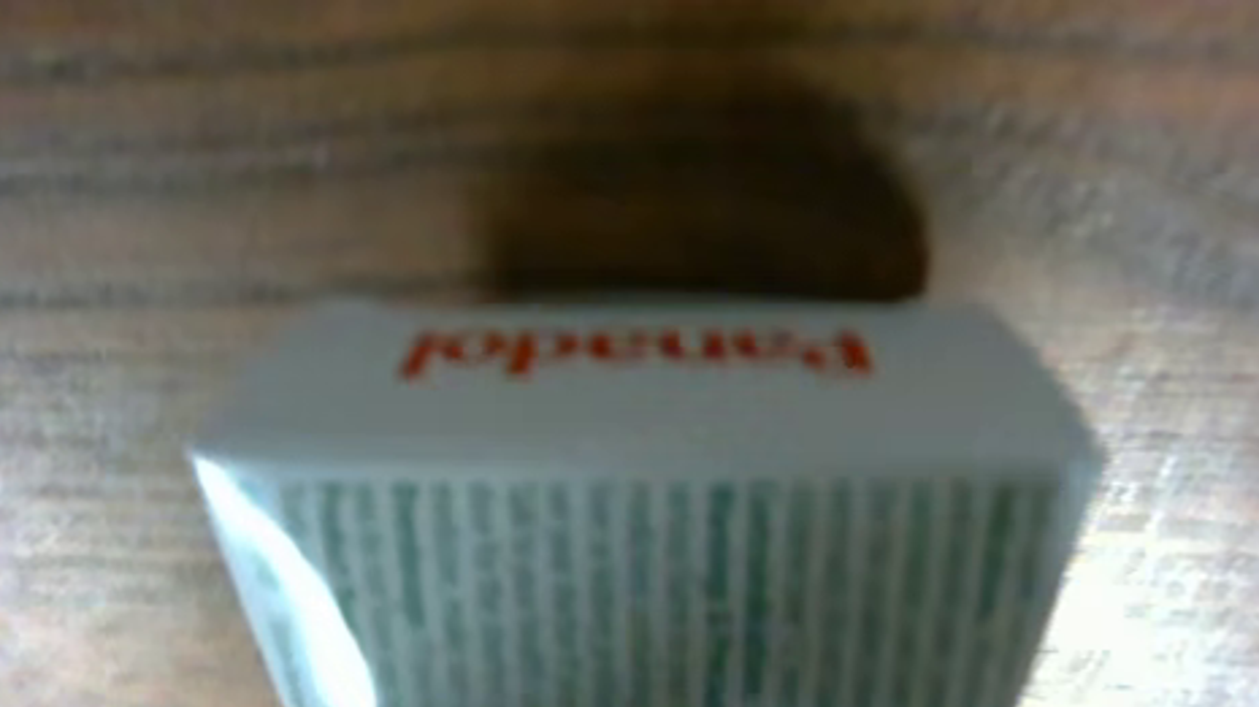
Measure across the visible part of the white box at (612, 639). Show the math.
Physical size: about 4.8 cm
Edges: (258, 639), (1038, 639)
Apparent size = 1038 - 258 = 780 px
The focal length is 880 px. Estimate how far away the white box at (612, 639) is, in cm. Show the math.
Depth = focal length * physical size / apparent size = 880 * 4.8 / 780 = 5.4 cm
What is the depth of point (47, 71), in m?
0.072
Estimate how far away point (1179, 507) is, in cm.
7.6
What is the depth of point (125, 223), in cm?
7.7
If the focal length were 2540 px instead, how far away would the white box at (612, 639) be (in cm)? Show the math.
Depth = focal length * physical size / apparent size = 2540 * 4.8 / 780 = 15.6 cm
